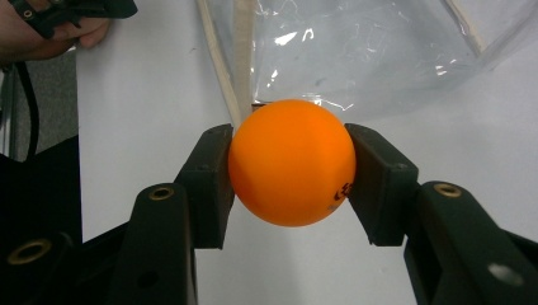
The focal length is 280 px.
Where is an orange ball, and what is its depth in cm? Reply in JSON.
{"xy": [292, 151], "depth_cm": 8.4}
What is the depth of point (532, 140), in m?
0.234
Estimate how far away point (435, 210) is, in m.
0.065
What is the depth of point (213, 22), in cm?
29.7
